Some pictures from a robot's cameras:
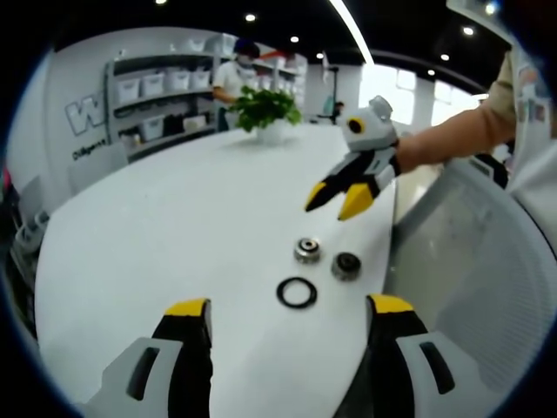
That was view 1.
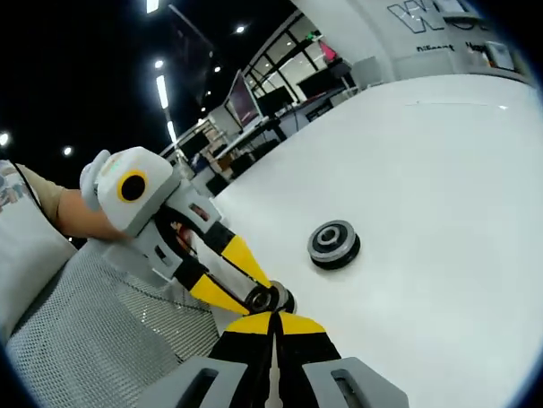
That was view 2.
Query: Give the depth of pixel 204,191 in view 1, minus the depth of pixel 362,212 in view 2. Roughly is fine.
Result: 270mm
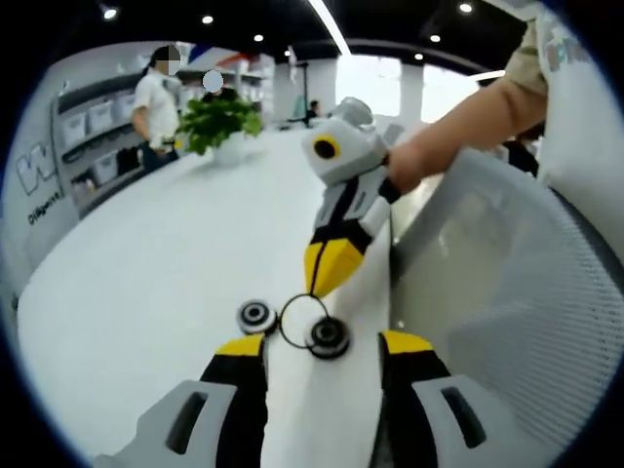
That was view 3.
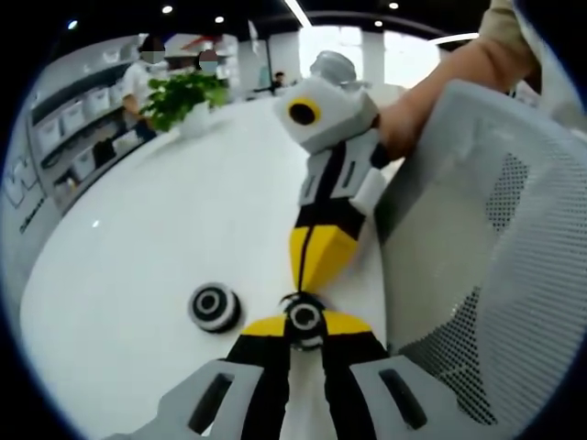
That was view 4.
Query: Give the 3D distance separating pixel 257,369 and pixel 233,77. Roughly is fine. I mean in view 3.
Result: 3667mm
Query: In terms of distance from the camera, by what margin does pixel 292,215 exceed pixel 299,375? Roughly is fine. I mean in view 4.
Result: 122mm
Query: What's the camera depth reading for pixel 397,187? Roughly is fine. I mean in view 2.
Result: 167mm
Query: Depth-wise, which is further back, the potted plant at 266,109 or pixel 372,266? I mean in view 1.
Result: the potted plant at 266,109
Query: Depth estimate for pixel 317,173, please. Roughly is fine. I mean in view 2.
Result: 301mm
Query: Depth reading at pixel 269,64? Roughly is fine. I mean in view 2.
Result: 3096mm
